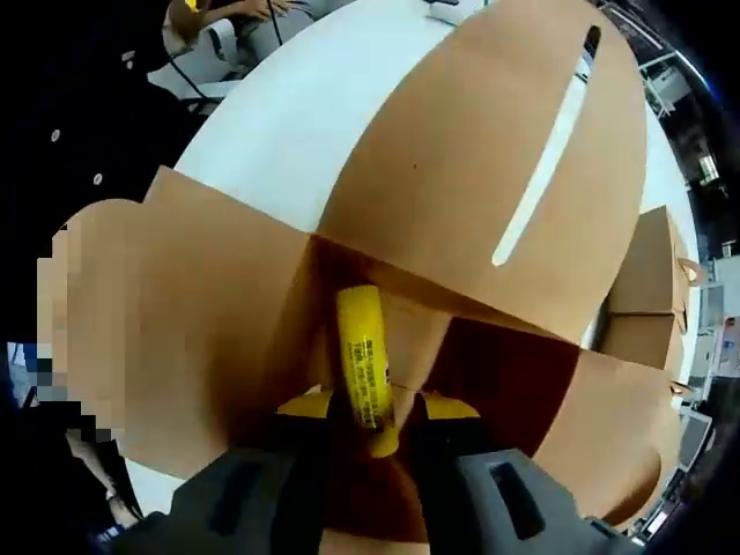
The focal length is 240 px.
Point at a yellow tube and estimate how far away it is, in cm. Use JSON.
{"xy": [363, 361], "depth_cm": 10.6}
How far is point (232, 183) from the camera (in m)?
0.145
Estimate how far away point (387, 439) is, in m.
0.104
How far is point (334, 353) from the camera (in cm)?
13.1
